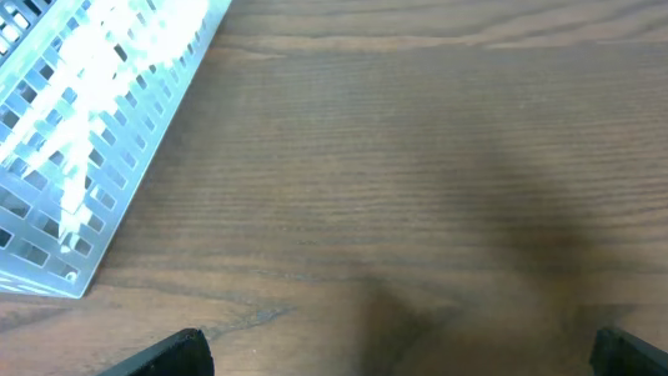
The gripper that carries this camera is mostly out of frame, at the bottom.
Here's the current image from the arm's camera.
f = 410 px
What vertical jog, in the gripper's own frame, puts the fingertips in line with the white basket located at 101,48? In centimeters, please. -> In the gripper frame, the vertical correction needed to align with the white basket located at 101,48 is 6.3 centimeters up.
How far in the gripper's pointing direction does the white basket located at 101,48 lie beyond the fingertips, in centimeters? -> The white basket located at 101,48: 14.2 centimeters.
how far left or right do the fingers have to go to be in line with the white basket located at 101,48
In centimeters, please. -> Roughly 14.5 centimeters to the left for the white basket located at 101,48.
